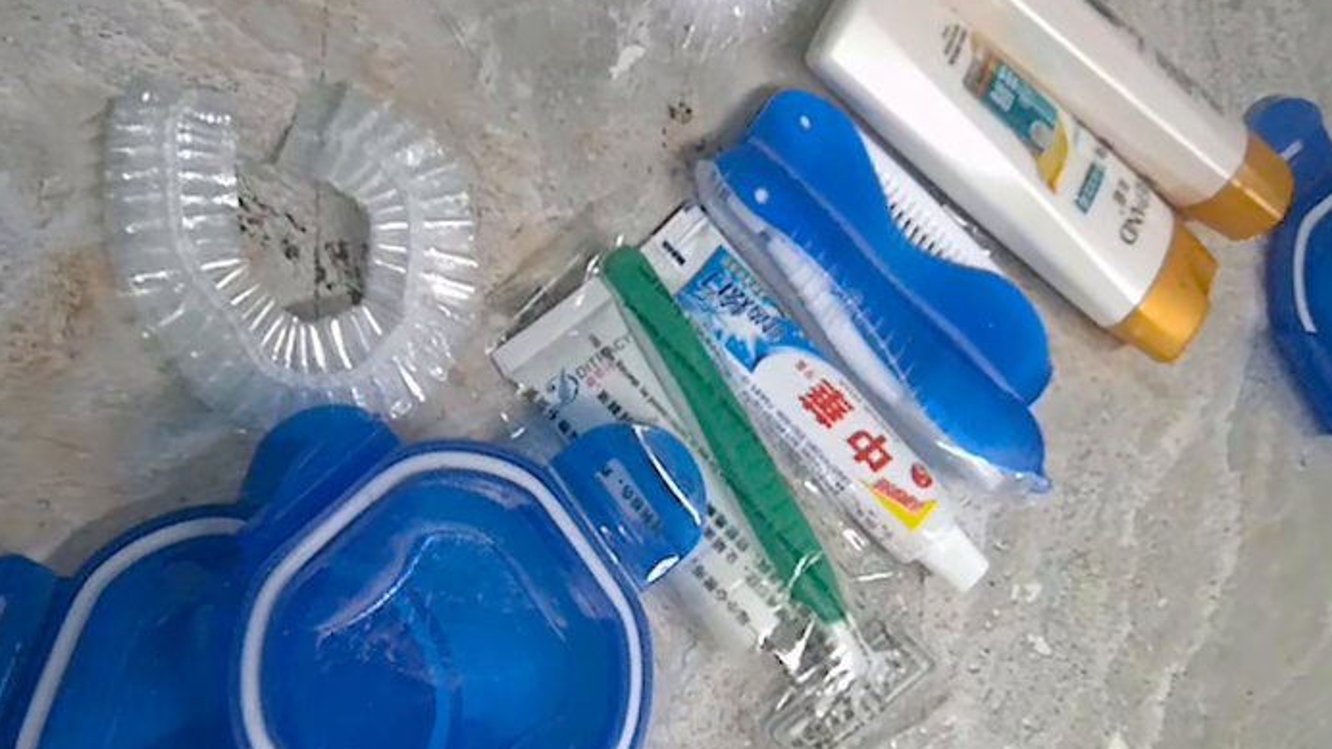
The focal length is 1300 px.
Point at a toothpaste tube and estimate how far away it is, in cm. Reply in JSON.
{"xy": [822, 422], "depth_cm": 30.0}
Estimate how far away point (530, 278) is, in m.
0.29
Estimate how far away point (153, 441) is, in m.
0.26
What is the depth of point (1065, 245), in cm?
32.4
